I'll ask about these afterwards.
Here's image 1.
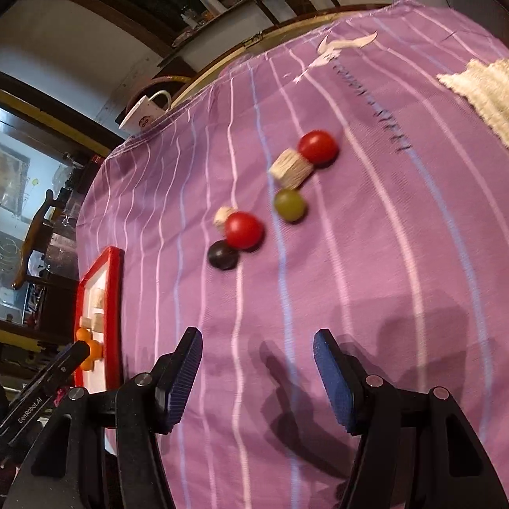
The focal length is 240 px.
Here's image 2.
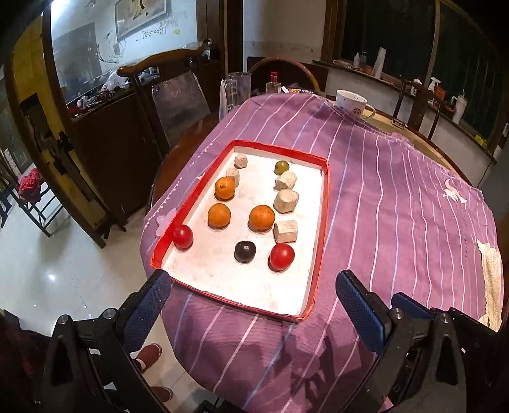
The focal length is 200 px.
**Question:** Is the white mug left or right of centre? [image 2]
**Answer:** right

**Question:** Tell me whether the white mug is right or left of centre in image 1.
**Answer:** left

